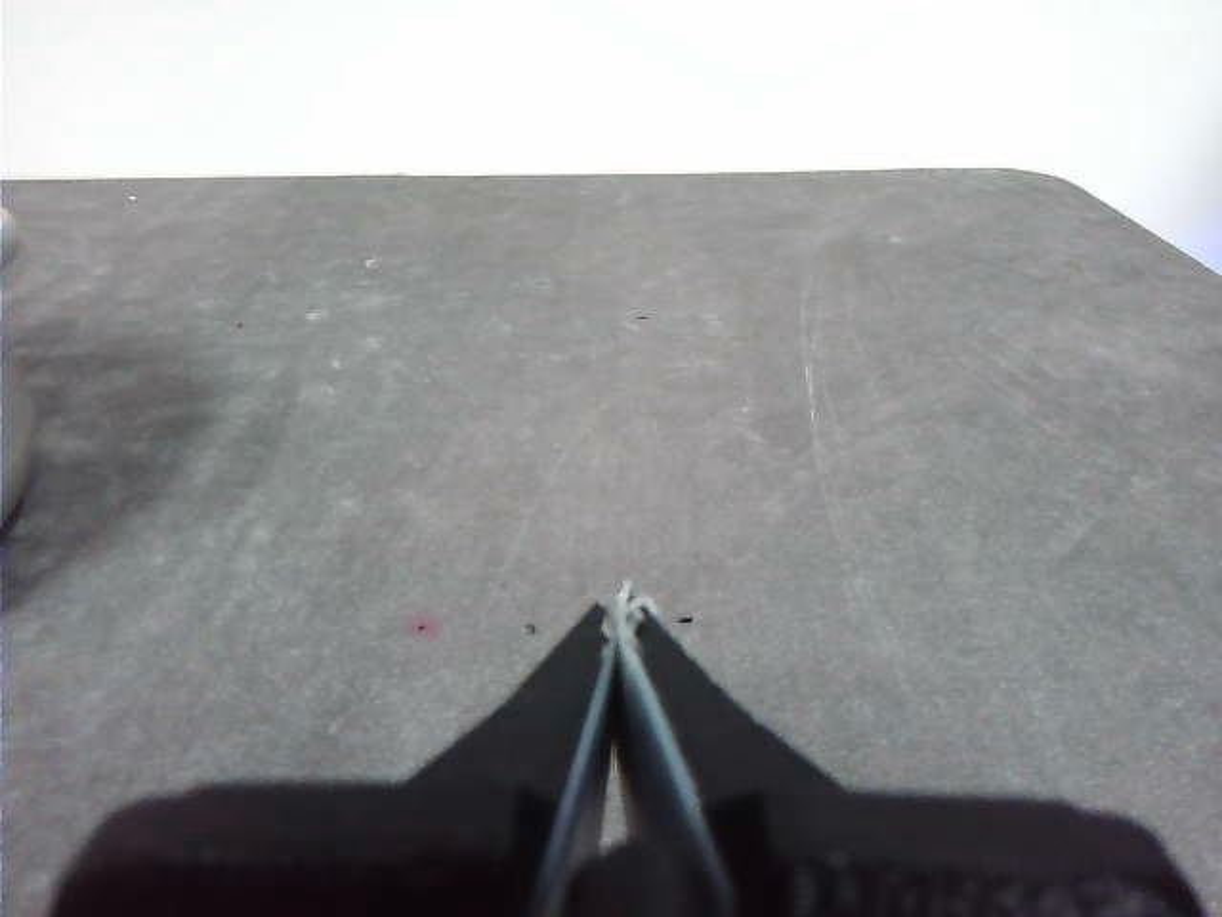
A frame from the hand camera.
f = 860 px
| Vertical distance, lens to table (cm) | 21.3 |
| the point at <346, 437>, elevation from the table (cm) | 0.0 |
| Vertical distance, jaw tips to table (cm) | 11.6 |
